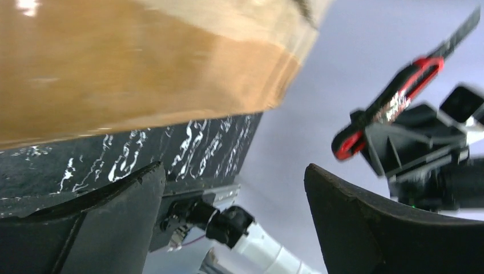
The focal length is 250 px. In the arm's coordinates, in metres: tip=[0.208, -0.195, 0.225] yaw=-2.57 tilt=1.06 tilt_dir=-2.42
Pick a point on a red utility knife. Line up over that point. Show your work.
Red utility knife: pixel (415, 75)
Spot straight below the gripper: (35, 81)
Error right in the picture ≈ 0.193 m
Error up in the picture ≈ -0.003 m
Picture right, in the arm's axes = (cos(yaw), sin(yaw)) = (cos(-2.57), sin(-2.57)) = (-0.841, -0.541)
Picture up, in the arm's axes = (-sin(yaw), cos(yaw)) = (0.541, -0.841)
Move = error right · picture right + error up · picture up = 0.193 · (-0.841, -0.541) + (-0.003) · (0.541, -0.841) = (-0.164, -0.102) m
Goal = tip + move = (0.208, -0.195) + (-0.164, -0.102) = (0.044, -0.297) m
Length of the move = √((-0.164)² + (-0.102)²) = 0.193 m
Lined up to begin with (within 0.02 m)? 0.193 ≥ 0.02, so no
